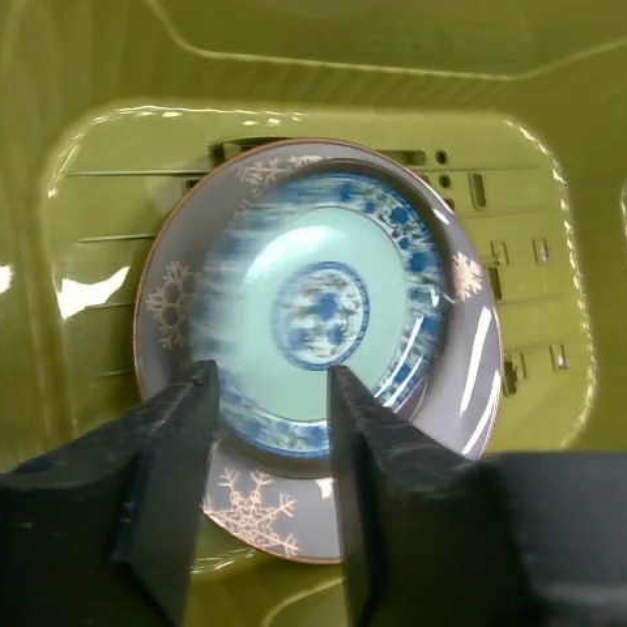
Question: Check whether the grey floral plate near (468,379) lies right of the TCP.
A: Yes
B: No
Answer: A

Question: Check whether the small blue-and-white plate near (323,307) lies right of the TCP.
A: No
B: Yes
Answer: B

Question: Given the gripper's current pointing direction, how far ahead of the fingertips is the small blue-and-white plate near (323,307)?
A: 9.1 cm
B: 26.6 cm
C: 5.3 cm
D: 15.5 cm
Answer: A

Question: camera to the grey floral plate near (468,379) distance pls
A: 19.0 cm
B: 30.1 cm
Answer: B

